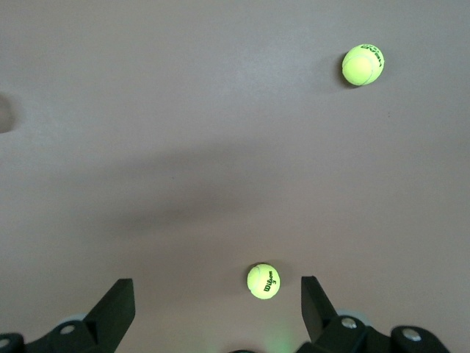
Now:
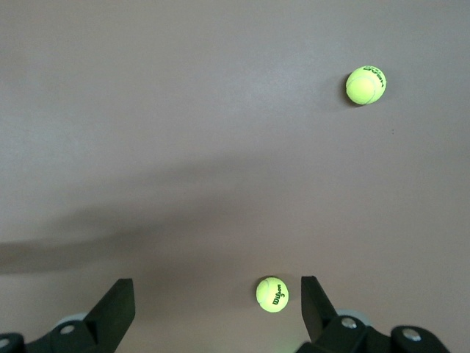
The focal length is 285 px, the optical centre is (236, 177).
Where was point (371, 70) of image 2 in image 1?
[369, 48]
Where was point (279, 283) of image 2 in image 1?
[270, 270]
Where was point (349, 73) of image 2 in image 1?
[345, 52]
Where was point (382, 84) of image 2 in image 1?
[380, 64]
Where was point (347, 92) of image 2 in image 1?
[343, 72]
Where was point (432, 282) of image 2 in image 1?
[423, 267]
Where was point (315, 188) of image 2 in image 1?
[308, 173]
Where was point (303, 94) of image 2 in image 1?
[297, 74]
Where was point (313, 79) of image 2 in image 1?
[308, 57]
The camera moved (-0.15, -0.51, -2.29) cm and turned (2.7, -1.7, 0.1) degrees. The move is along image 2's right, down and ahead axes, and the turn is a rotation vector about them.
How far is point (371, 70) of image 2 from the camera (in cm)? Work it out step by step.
Match in image 1: (369, 48)
Lens distortion: small
With the camera's turn undone = (369, 48) rotated by (-2.7, 1.7, -0.1) degrees = (376, 62)
Disparity in y = 62 − 70 = -8 px, too small to triangulate
Estimated depth ≈ 49.0 cm
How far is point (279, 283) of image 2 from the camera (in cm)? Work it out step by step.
Match in image 1: (270, 270)
Lens distortion: small
With the camera's turn undone = (270, 270) rotated by (-2.7, 1.7, -0.1) degrees = (279, 285)
Disparity in y = 285 − 283 = 2 px, too small to triangulate
Estimated depth ≈ 59.4 cm
